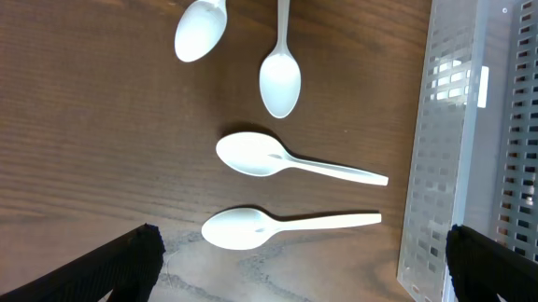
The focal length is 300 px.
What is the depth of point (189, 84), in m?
0.27
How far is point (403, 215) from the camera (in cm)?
30.9
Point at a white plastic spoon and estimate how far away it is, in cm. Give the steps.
Pixel: (202, 23)
Endpoints: (191, 4), (226, 19)
Span in the image = √((226 - 191)² + (19 - 4)²) = 38 px
Real span ≈ 3.2 cm
Depth = focal length × real span / span in the image = 300 × 3.2 / 38 = 25.3 cm
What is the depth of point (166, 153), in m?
0.26
